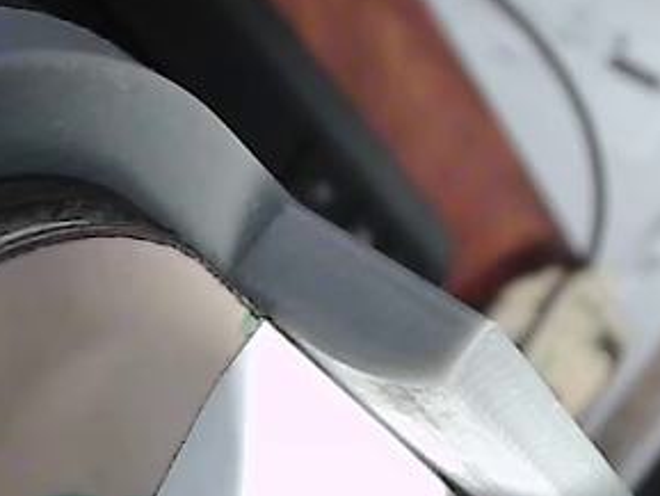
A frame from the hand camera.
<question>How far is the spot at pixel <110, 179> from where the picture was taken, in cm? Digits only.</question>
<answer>11.3</answer>
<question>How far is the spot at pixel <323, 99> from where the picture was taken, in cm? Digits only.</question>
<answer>68.2</answer>
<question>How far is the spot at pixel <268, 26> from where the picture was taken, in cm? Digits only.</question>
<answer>63.3</answer>
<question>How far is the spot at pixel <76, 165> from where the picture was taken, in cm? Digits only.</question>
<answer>11.0</answer>
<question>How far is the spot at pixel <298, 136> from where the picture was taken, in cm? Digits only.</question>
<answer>67.6</answer>
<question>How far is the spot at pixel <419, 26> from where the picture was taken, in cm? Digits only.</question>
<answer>71.7</answer>
